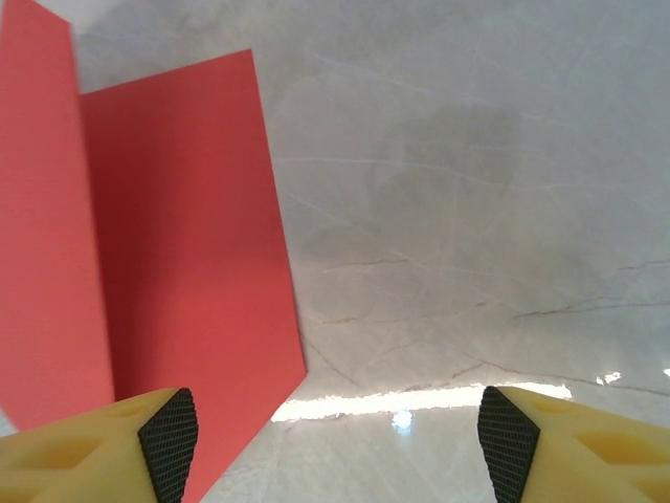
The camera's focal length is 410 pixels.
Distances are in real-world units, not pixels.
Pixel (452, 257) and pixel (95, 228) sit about 11.9 cm from each other.
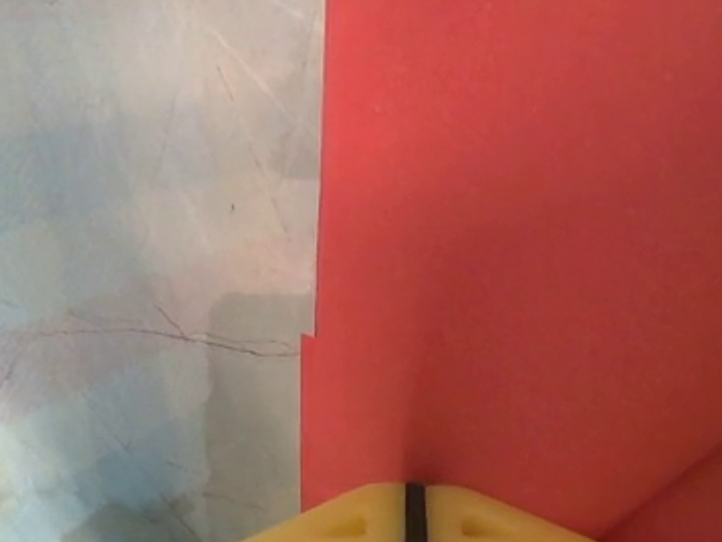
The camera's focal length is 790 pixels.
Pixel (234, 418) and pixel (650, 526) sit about 6.6 cm from each other.
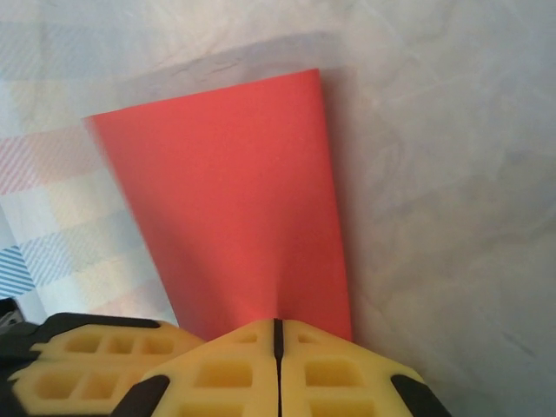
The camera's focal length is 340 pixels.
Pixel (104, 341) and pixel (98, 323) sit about 1.1 cm from each other.
